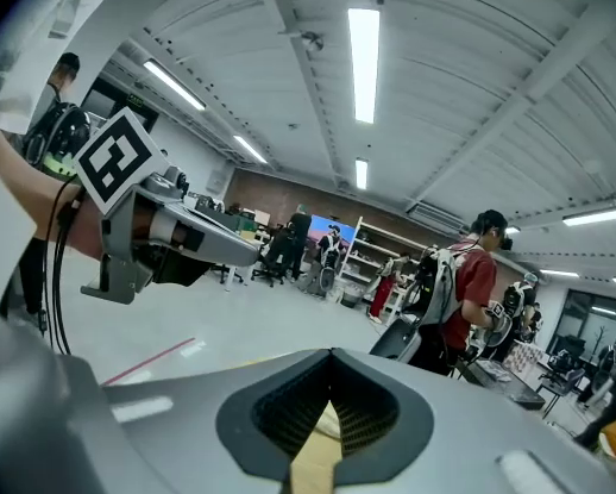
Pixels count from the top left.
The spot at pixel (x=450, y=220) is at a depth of 3.607m.
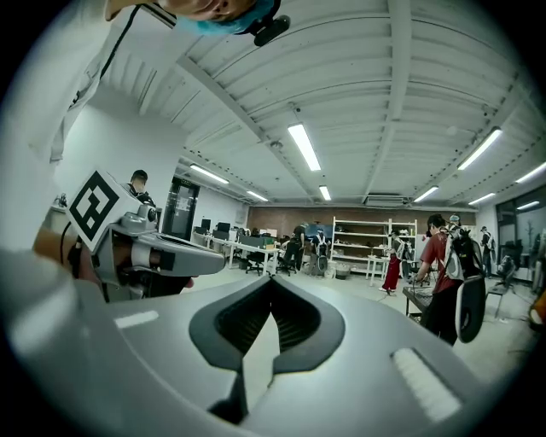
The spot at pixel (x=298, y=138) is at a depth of 1.660m.
